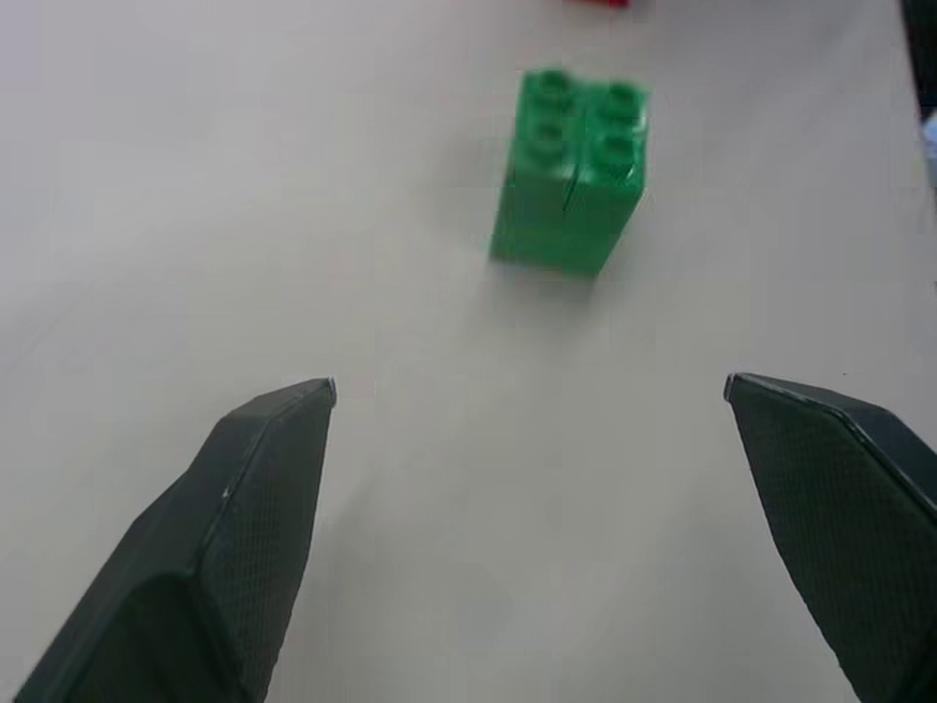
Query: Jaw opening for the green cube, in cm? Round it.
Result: 3 cm
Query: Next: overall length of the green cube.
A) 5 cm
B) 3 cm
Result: A
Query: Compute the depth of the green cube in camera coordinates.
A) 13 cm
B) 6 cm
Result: A
